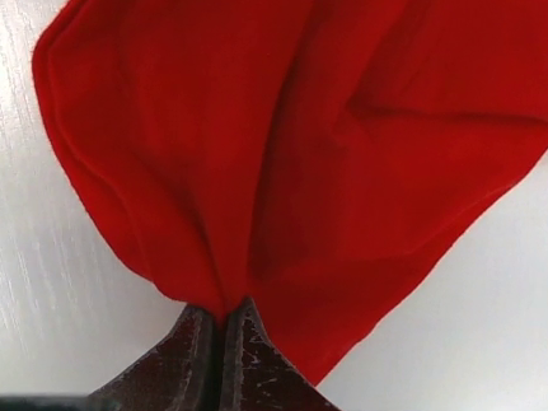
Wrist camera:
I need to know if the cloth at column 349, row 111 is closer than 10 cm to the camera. No
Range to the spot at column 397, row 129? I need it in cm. The spot at column 397, row 129 sits about 17.3 cm away.
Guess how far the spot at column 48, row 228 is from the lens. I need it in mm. Close to 156 mm.
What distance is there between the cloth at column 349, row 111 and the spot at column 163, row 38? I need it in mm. Close to 58 mm.
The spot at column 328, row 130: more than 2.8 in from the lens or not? Yes
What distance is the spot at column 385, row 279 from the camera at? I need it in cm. 18.0 cm or so.
